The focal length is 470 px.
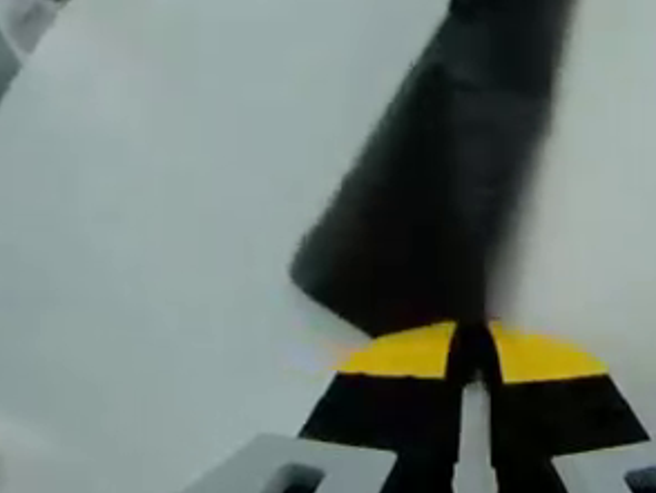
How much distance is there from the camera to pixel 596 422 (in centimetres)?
6.8

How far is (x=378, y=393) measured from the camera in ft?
0.292

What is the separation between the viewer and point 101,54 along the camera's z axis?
18.25 inches

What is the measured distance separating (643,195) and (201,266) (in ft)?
0.608

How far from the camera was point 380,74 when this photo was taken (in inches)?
7.52

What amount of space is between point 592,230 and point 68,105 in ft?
1.757

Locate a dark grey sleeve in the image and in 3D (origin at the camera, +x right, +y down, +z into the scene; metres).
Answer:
[474,117], at (0.049, -0.044, 0.151)

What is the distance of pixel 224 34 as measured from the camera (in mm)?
291

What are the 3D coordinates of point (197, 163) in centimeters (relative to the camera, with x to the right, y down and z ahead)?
(-7.3, -4.1, 25.1)

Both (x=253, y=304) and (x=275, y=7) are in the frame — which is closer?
(x=253, y=304)

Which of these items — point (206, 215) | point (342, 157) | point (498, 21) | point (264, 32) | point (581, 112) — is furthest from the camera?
point (264, 32)

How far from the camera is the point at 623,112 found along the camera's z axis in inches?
4.84

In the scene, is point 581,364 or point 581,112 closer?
point 581,364

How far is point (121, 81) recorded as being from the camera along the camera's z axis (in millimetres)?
380

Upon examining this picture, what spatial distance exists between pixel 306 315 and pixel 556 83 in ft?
0.401

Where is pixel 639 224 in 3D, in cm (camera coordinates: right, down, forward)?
(8.6, -0.3, 11.3)

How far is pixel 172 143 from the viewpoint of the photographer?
27.6cm

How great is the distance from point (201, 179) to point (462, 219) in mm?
149
